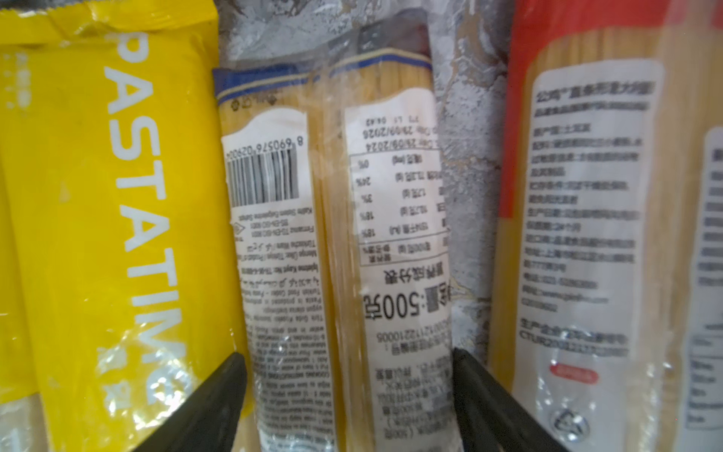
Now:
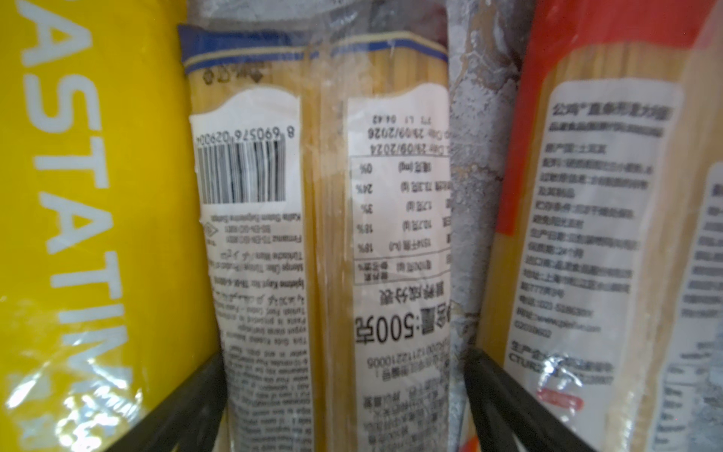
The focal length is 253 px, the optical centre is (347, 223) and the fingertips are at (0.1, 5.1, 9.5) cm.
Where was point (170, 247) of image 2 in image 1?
[211, 243]
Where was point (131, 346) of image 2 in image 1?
[185, 325]
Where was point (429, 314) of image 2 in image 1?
[433, 293]
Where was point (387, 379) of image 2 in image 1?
[396, 354]
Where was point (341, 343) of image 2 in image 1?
[352, 319]
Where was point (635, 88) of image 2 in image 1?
[612, 68]
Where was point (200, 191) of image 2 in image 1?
[230, 197]
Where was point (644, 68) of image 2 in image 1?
[620, 49]
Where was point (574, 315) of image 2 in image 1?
[578, 288]
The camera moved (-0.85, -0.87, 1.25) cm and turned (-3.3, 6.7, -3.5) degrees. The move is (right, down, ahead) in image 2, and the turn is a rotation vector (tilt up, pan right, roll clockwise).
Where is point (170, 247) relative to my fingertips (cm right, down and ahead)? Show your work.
Same point in image 1: (211, 243)
Lens distortion: small
Corrected for the turn = (211, 243) rotated by (3.3, -6.7, 3.5) degrees = (170, 219)
Parallax in y = 219 - 247 = -28 px
Pixels from centre = 219 - 223 = -4 px
Depth = (focal length · move down - pixels from centre · move ahead) / parallax = (253 · (-0.87) - (-4) · 1.25) / (-28) = (-220.11 - (-5)) / (-28) = -215.11 / (-28) = 7.7 cm
Right of the camera = (x - centre x) · depth / focal length = (170 - 347) · 7.7 / 253 = -5.4 cm
Down from the camera = (y - centre y) · depth / focal length = (247 - 223) · 7.7 / 253 = 0.7 cm
Offset = (right, down, depth) - fingertips = (-5.4, 0.7, 7.7) - (0.1, 5.1, 9.5) = (-5.5, -4.4, -1.8) cm
Would closing now pinch that exact spot? no
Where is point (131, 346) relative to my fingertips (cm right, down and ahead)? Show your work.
Same point in image 1: (185, 325)
Lens distortion: small
Corrected for the turn = (185, 325) rotated by (3.3, -6.7, 3.5) degrees = (138, 305)
Parallax in y = 305 - 346 = -41 px
Pixels from centre = 305 - 223 = 82 px
Depth = (focal length · move down - pixels from centre · move ahead) / parallax = (253 · (-0.87) - 82 · 1.25) / (-41) = (-220.11 - 102.5) / (-41) = -322.61 / (-41) = 7.9 cm
Right of the camera ≈ -6.7 cm
Down from the camera ≈ 3.6 cm
Offset = (right, down, depth) - fingertips = (-6.7, 3.6, 7.9) - (0.1, 5.1, 9.5) = (-6.8, -1.5, -1.6) cm
Would closing now pinch that exact spot? no
